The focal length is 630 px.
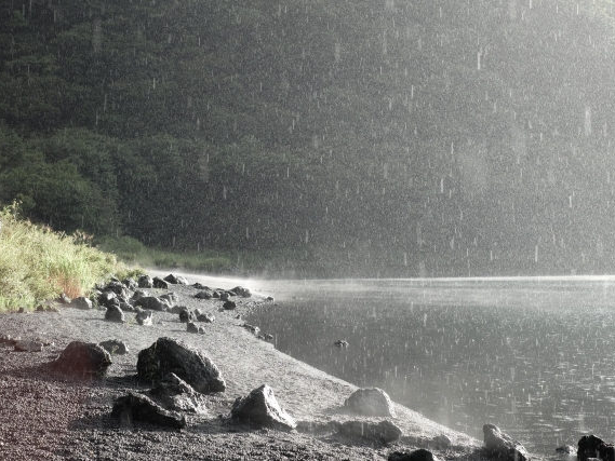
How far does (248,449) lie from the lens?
23.1 feet

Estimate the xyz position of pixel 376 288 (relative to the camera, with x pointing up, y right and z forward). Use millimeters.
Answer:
(-6121, 7253, 66401)

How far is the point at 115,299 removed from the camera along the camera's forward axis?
742 inches

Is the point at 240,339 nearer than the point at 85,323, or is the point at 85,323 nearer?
the point at 85,323

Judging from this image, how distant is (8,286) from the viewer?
1458 cm

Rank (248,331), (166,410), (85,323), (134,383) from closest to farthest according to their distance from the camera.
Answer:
1. (166,410)
2. (134,383)
3. (85,323)
4. (248,331)

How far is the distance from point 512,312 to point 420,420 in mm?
28049

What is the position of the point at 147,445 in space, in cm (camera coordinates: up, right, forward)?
(-226, -168, 670)

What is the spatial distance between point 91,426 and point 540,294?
5476cm

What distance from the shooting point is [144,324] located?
655 inches

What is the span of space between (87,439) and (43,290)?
10355mm

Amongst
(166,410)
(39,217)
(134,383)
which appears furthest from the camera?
(39,217)

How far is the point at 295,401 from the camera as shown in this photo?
34.8ft

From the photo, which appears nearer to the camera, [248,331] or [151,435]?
[151,435]

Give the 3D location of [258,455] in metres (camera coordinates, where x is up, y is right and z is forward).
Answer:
(-2.45, -0.53, 6.92)

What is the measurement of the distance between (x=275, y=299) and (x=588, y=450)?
1326 inches

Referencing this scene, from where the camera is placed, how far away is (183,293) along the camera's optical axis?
33.7 meters

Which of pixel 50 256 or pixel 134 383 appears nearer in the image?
pixel 134 383

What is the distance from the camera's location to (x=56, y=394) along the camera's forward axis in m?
7.98

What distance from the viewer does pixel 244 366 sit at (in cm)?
1329

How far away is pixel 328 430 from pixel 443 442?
61.5 inches

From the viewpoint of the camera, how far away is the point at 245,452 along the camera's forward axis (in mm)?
6920

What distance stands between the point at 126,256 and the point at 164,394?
169 feet
